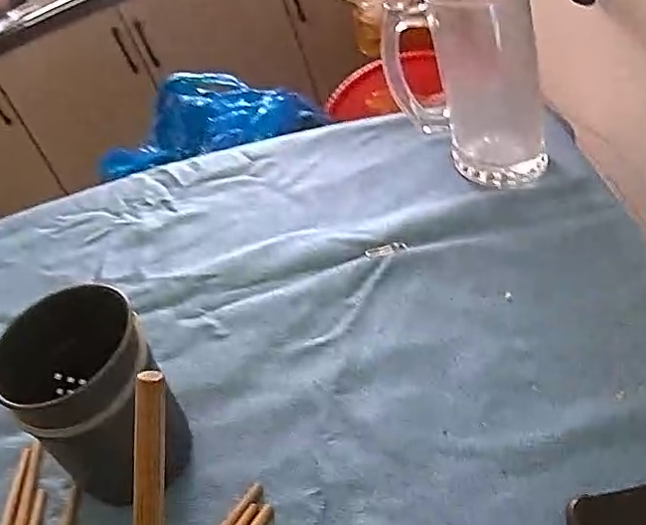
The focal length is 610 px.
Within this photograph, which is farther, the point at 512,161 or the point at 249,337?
the point at 512,161

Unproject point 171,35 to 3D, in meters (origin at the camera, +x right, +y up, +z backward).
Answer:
(-0.321, 0.556, -1.371)

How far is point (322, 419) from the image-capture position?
1.093 ft

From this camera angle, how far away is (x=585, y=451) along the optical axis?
28.8 cm

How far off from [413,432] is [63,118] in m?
1.418

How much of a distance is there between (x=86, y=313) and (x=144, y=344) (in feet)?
0.145

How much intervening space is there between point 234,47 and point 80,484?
1.280 metres

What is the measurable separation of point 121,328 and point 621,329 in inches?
11.51

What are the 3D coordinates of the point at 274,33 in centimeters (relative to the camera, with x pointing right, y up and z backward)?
(-8.1, 55.0, -139.7)

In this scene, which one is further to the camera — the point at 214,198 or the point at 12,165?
the point at 12,165

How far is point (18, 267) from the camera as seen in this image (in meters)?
0.530

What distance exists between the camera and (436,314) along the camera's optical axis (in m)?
0.379

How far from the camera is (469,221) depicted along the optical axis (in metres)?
0.443

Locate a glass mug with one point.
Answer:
(487, 84)

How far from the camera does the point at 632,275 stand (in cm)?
37.5

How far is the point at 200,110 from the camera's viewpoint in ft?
2.986

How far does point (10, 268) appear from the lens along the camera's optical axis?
53.0 centimetres
